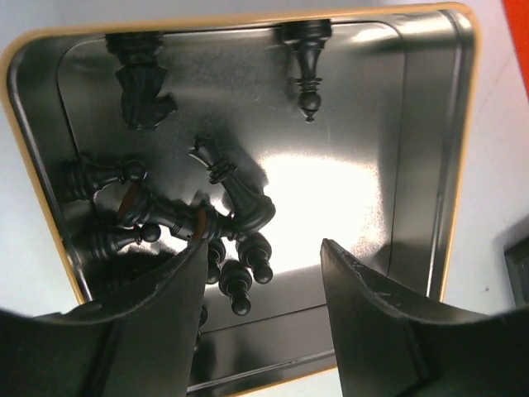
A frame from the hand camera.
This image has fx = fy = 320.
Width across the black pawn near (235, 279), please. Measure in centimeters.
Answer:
roughly 1.9 centimeters
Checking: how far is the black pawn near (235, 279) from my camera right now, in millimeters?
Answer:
roughly 196 millimeters
